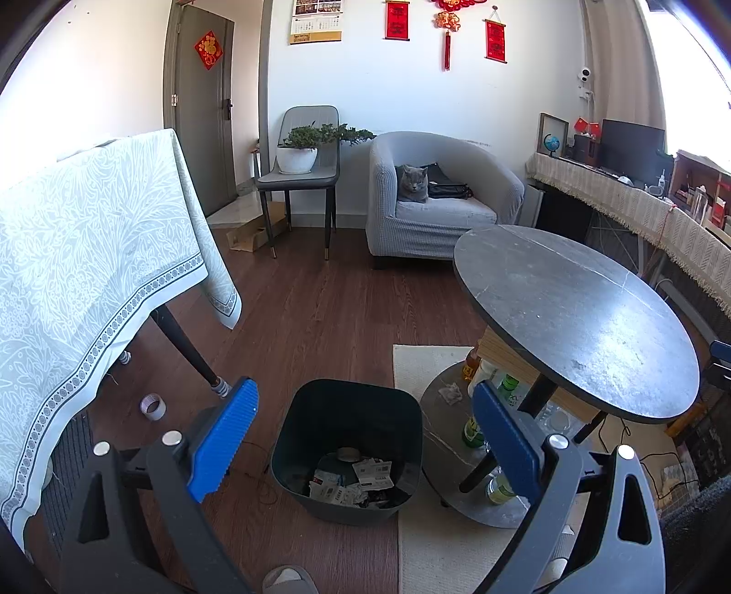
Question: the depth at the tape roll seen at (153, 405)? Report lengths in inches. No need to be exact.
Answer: 26 in

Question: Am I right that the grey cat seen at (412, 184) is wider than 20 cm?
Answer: No

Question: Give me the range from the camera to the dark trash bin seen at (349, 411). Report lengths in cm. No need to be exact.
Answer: 53 cm

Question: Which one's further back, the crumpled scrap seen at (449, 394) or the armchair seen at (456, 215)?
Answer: The armchair

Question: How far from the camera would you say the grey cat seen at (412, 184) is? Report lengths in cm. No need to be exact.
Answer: 108 cm

